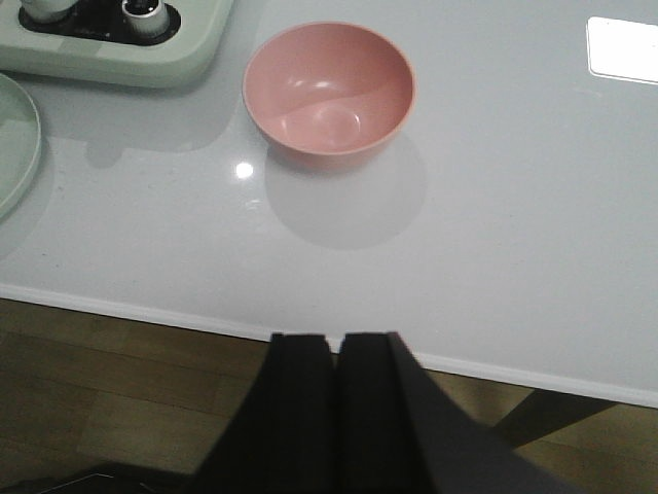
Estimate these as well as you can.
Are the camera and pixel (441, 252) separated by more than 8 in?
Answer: Yes.
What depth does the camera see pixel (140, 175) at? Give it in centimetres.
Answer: About 42.4 cm.
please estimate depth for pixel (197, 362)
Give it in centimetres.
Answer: About 113.1 cm.
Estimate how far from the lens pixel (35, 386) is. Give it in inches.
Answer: About 43.4 in.
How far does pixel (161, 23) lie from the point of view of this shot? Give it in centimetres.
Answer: About 40.4 cm.
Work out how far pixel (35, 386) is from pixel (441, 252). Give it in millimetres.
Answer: About 1054 mm.
